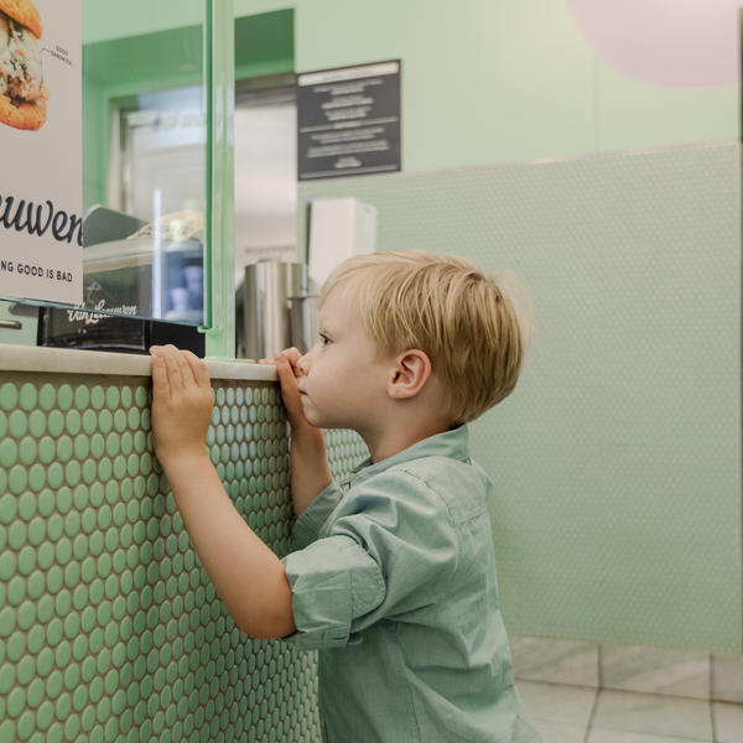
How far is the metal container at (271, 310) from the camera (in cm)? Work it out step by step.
Opposite edges: (274, 259), (273, 357)
Physical size: about 18.3 cm
Size in the image = sqrt((274 - 273)^2 + (357 - 259)^2) = 98 px
Focal length: about 780 px
Distance from the camera = focal length * physical size / size in the image = 780 * 18.3 / 98 = 145.7 cm
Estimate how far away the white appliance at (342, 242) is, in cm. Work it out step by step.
Opposite edges: (317, 199), (317, 289)
Physical size: about 21.9 cm
Size in the image = 289 - 199 = 90 px
Distance from the camera = focal length * physical size / size in the image = 780 * 21.9 / 90 = 189.8 cm
